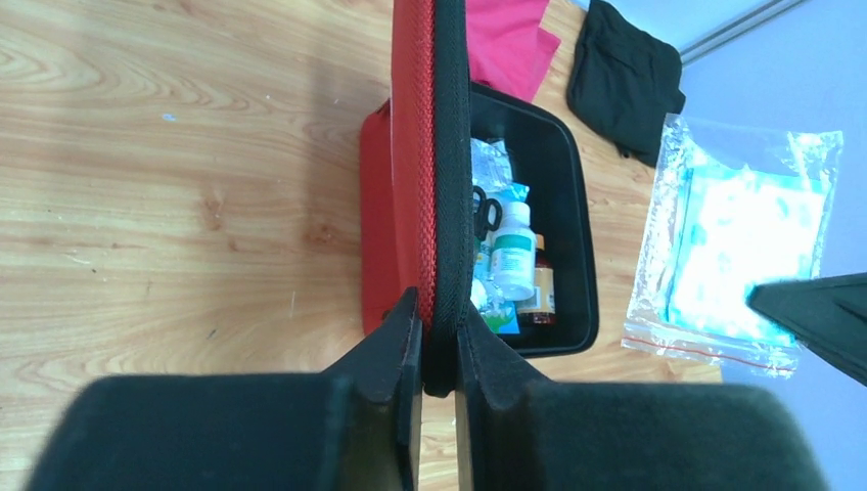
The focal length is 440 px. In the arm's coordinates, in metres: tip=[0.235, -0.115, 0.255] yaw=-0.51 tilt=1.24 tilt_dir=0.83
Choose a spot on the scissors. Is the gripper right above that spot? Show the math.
Scissors: pixel (486, 224)
Spot straight below the gripper: (266, 346)
Error right in the picture ≈ 0.189 m
Error up in the picture ≈ 0.131 m
Picture right, in the arm's axes = (cos(yaw), sin(yaw)) = (cos(-0.51), sin(-0.51)) = (0.873, -0.488)
Picture up, in the arm's axes = (-sin(yaw), cos(yaw)) = (0.488, 0.873)
Move = error right * picture right + error up * picture up = 0.189 * (0.873, -0.488) + 0.131 * (0.488, 0.873) = (0.229, 0.022) m
New position = tip + move = (0.235, -0.115) + (0.229, 0.022) = (0.464, -0.093) m
Length of the move = sqrt(0.229^2 + 0.022^2) = 0.230 m
Lined up (within 0.02 m)? 0.230 >= 0.02, so no
